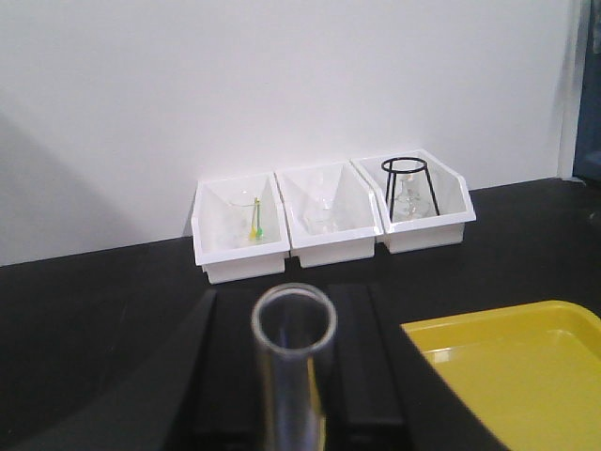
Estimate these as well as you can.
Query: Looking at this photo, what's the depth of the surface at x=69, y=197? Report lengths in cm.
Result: Somewhere near 92.6 cm.
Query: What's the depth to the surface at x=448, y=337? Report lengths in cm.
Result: About 59.2 cm.
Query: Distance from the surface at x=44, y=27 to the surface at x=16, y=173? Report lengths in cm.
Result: Approximately 27.8 cm.
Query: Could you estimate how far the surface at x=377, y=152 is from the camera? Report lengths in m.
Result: Roughly 0.981 m from the viewpoint.
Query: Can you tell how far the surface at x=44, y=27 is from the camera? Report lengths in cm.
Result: It's 80.8 cm away.
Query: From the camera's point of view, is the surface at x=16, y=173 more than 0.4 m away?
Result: yes
